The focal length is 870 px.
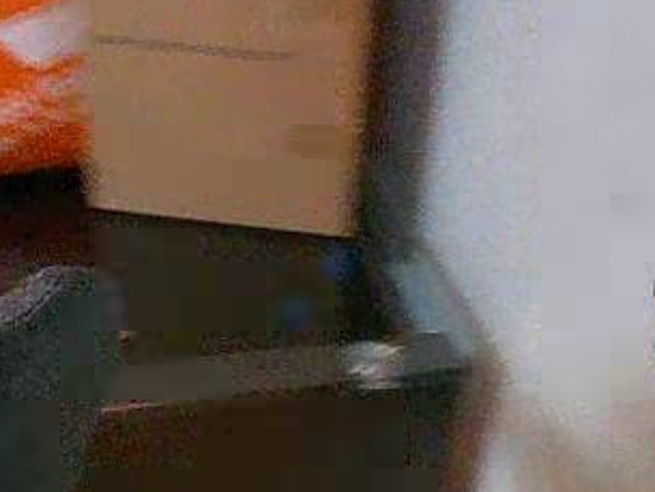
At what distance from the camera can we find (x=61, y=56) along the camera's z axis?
53.1 centimetres

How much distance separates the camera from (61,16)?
0.519 m

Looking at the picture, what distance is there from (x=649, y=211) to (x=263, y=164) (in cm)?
25.2

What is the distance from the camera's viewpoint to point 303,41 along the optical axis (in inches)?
19.04

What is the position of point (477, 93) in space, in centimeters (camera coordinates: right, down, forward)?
(8.4, -8.6, 48.4)

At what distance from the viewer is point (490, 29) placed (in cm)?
46.3

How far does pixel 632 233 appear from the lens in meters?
0.362

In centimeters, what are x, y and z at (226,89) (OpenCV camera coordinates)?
(-5.9, -9.2, 50.6)

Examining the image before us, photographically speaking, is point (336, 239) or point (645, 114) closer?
point (645, 114)

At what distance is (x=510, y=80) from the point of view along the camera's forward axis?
1.476 feet

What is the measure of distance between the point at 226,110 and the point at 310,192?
0.239ft

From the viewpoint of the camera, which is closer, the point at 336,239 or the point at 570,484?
the point at 570,484

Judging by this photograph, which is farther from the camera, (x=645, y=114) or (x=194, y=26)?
(x=194, y=26)

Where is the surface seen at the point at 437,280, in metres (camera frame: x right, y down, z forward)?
(0.067, 0.021, 0.530)

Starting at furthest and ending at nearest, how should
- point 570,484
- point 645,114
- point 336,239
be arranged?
point 336,239, point 570,484, point 645,114

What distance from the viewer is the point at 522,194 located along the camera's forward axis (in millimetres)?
452

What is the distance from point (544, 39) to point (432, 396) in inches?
7.64

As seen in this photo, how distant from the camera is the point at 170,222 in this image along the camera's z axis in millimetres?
561

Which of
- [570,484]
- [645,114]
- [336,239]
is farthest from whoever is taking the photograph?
[336,239]

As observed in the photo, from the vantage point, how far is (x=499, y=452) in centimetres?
51.3

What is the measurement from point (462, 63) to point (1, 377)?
45.1cm

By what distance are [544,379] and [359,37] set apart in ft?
0.690

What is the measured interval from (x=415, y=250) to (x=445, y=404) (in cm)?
11.9
